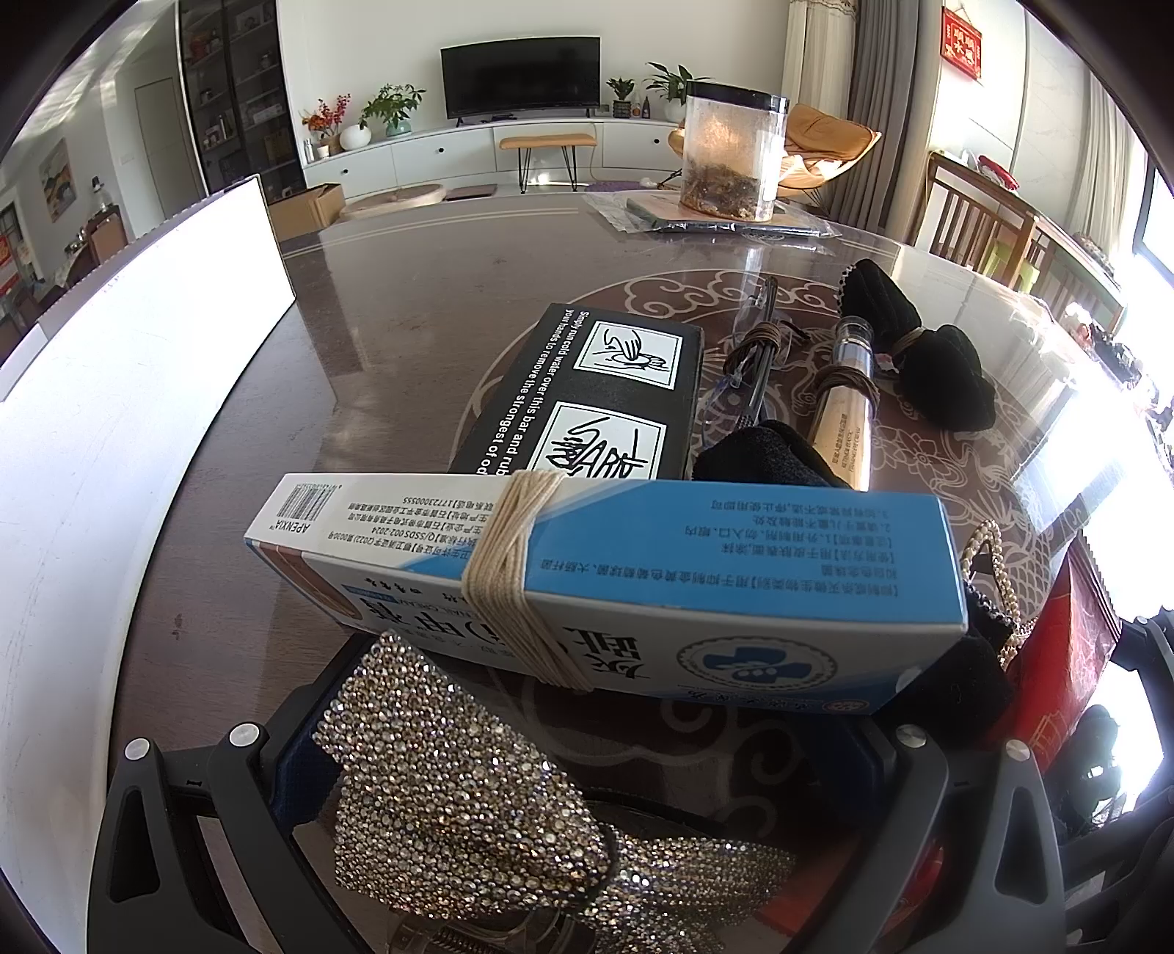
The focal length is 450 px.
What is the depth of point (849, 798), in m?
0.061
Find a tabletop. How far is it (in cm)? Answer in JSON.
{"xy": [381, 316], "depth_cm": 22.2}
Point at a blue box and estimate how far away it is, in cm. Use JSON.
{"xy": [623, 580], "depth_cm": 6.6}
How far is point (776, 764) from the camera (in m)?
0.095
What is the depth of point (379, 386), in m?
0.184
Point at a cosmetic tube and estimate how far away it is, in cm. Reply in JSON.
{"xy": [847, 412], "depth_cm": 15.0}
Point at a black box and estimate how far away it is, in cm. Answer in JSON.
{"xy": [608, 397], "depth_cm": 12.3}
